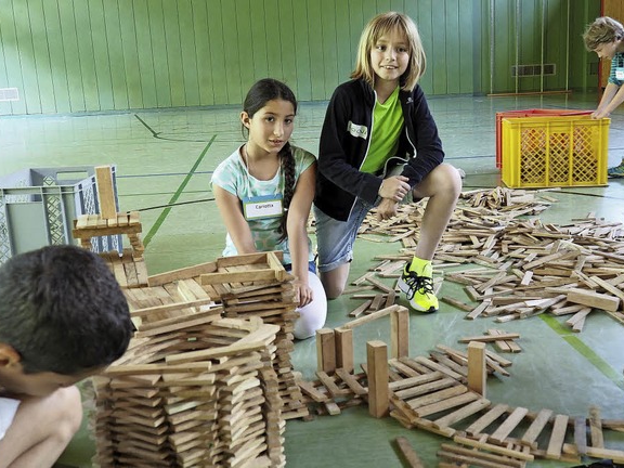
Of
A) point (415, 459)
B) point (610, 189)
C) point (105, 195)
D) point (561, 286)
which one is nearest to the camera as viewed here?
point (415, 459)

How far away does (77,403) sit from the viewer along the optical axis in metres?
1.92

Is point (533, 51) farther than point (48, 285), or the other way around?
point (533, 51)

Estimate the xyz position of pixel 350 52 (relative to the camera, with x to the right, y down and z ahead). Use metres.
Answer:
(0.99, -4.68, 17.89)

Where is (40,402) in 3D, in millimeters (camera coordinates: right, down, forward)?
(-696, 432, 1768)

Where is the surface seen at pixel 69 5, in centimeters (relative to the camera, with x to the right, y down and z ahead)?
(-613, -578, 1746)

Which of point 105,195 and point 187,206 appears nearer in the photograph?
point 105,195

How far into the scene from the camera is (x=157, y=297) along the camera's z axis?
235 cm

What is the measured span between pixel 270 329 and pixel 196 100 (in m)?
16.8

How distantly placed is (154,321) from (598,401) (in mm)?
1646

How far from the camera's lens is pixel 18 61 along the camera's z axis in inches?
690

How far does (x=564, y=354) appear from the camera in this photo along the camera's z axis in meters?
3.01

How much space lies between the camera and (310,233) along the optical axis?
5231 mm

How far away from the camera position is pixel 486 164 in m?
7.80

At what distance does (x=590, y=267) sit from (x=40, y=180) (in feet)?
12.4

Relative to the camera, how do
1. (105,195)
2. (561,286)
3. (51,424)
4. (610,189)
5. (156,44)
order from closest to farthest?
(51,424), (105,195), (561,286), (610,189), (156,44)

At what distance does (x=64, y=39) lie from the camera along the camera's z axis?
1753cm

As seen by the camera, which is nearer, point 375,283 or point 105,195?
point 105,195

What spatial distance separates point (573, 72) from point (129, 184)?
14.0 metres

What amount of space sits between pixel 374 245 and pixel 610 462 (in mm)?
2896

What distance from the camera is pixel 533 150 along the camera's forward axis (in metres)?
6.40

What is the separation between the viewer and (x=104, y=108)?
17972 millimetres

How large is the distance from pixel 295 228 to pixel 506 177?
3.90 metres
